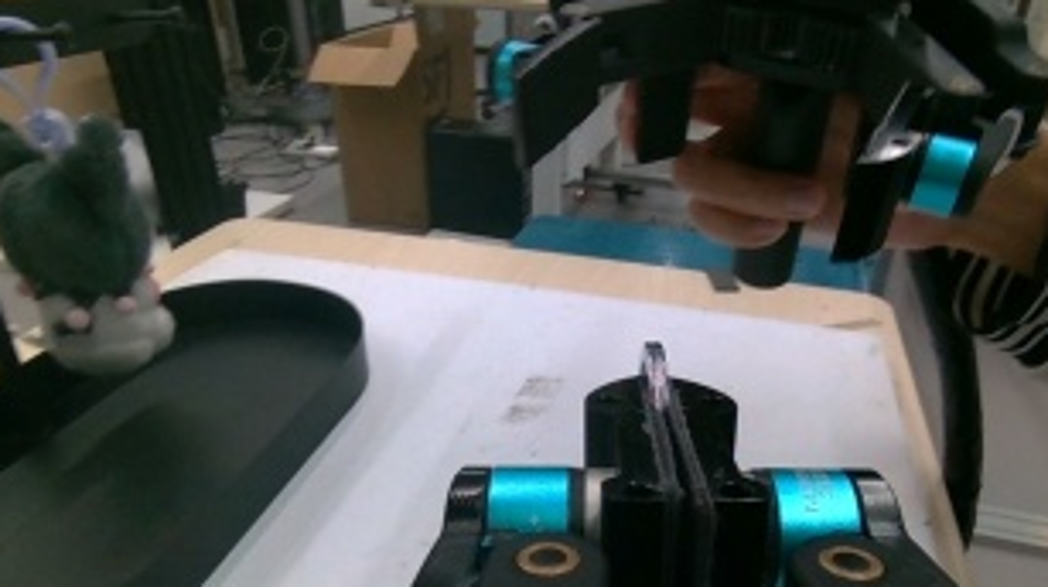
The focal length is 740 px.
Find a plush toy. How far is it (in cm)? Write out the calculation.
Pixel: (69, 223)
Edges: (4, 246), (130, 193)
Apparent size = √((130 − 4)² + (246 − 193)²) = 137 px
Physical size ≈ 6.0 cm
Distance from the camera = focal length × physical size ÷ apparent size = 740 × 6.0 ÷ 137 = 32.4 cm
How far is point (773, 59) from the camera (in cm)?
20.5
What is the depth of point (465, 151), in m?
2.058
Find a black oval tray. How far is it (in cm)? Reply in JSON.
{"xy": [66, 499], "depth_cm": 33.9}
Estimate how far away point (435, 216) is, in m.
2.207
